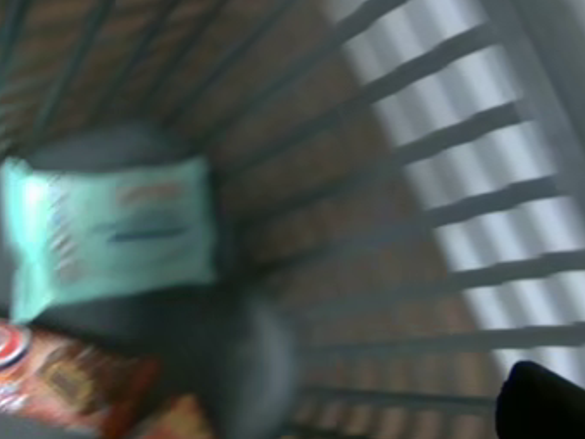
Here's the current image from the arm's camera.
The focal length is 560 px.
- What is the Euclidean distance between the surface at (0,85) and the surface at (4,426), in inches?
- 7.3 in
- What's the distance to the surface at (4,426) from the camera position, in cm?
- 28.7 cm
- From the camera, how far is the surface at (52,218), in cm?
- 30.9 cm
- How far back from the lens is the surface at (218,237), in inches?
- 15.3 in
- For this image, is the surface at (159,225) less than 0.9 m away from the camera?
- yes
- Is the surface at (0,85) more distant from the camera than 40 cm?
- no
